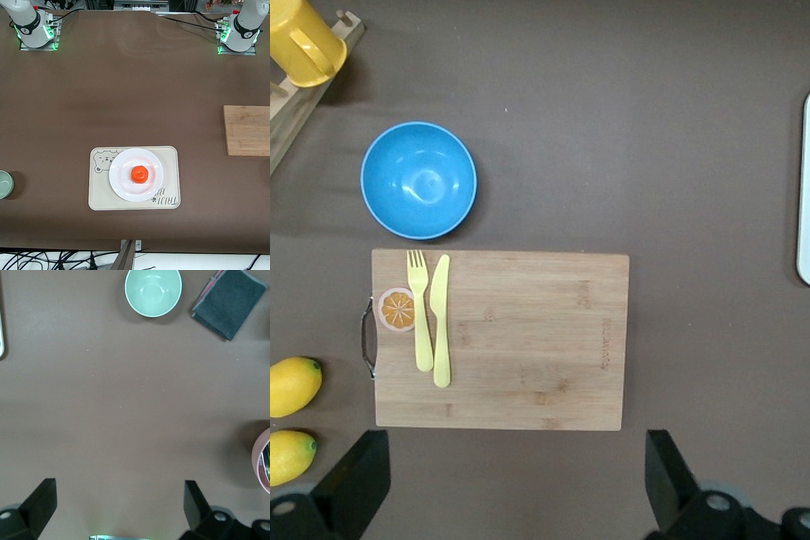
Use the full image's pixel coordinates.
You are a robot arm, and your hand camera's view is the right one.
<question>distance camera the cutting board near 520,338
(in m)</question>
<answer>0.570</answer>
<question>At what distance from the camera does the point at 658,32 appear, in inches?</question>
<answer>21.4</answer>
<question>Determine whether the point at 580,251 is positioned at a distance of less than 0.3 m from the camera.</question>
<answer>no</answer>
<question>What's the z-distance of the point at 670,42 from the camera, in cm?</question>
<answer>54.6</answer>
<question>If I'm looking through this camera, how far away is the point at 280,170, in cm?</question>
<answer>56.1</answer>
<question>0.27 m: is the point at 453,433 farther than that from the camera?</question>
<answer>yes</answer>
